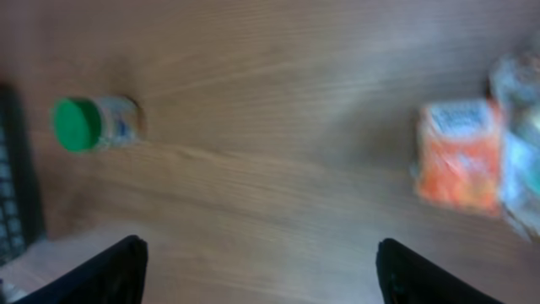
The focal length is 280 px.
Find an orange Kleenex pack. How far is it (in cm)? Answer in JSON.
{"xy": [461, 125], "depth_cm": 19.2}
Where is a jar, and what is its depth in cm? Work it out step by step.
Pixel: (96, 122)
Opposite edges: (96, 98), (97, 150)
Apparent span = √((97 − 96)² + (150 − 98)²) = 52 px
Actual span ≈ 6.5 cm
Depth = focal length × actual span ÷ apparent span = 280 × 6.5 ÷ 52 = 35.0 cm
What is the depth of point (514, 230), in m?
0.23
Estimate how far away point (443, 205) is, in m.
0.25
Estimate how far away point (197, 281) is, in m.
0.41
